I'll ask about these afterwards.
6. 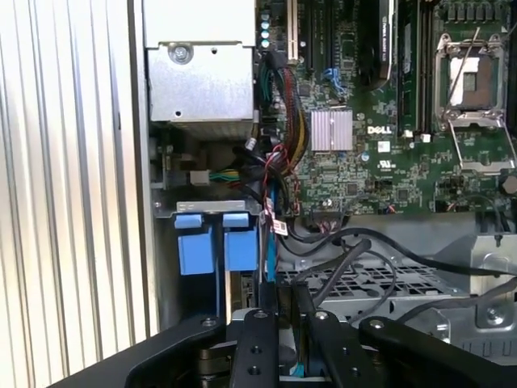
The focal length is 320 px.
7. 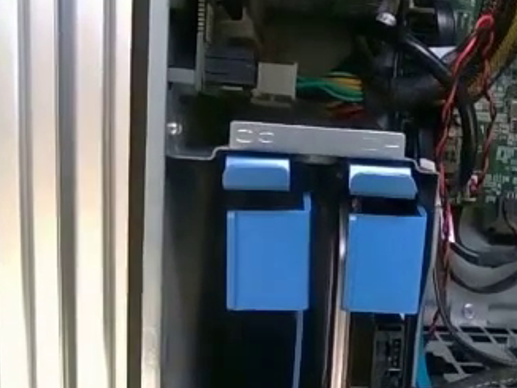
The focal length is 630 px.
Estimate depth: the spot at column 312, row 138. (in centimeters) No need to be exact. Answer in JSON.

{"estimate_cm": 16}

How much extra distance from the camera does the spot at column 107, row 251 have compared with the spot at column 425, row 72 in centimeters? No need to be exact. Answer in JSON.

{"estimate_cm": 10}

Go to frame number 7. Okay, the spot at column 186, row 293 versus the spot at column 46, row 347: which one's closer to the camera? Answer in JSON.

{"estimate": "spot at column 186, row 293"}

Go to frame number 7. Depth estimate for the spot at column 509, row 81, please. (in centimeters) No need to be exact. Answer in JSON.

{"estimate_cm": 28}

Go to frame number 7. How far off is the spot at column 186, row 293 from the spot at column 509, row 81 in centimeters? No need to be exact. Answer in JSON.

{"estimate_cm": 19}

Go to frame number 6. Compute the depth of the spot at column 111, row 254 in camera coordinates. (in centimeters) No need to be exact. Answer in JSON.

{"estimate_cm": 36}

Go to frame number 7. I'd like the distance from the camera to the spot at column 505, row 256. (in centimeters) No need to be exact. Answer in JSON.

{"estimate_cm": 29}

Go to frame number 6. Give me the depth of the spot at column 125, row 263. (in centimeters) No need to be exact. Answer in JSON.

{"estimate_cm": 36}

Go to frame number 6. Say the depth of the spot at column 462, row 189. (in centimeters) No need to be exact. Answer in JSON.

{"estimate_cm": 36}

